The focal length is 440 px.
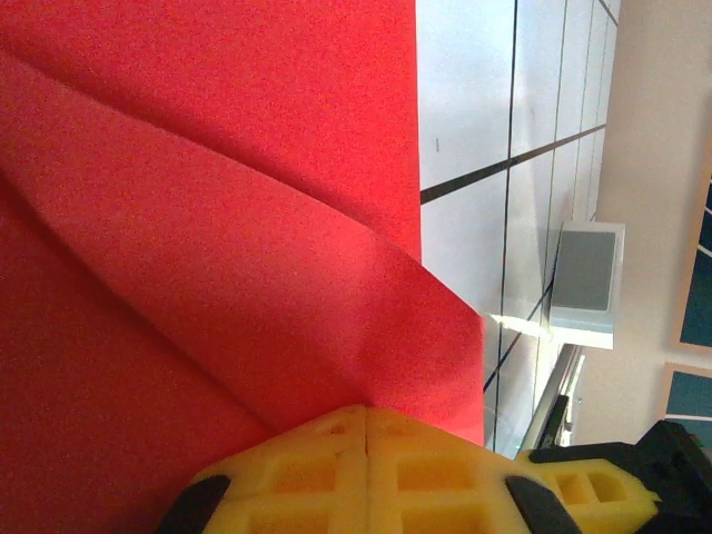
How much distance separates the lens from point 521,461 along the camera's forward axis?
15.8 cm

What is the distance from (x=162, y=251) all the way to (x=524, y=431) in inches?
12.30

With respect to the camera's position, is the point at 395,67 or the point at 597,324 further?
the point at 597,324

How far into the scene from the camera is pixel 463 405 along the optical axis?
122 millimetres

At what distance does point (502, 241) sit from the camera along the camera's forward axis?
0.649 ft

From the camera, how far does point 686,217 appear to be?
532 millimetres

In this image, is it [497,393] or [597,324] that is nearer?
[497,393]

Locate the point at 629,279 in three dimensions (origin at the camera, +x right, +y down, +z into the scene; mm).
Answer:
(368, 14, 584)

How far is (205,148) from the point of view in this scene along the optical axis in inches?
2.43

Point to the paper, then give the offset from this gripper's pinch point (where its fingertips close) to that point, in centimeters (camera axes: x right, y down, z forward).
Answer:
(223,221), offset (-2.1, -4.1, -2.8)

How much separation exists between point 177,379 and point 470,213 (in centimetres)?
12.0

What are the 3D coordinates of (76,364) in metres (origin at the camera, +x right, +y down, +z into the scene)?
(-0.034, 0.012, 0.053)

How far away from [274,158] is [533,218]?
205 mm

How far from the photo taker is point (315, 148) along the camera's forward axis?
81mm

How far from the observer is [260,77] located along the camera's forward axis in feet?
0.227

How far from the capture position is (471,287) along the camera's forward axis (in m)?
0.169

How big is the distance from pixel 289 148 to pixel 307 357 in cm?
3.8

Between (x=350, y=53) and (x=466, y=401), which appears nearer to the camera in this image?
(x=350, y=53)
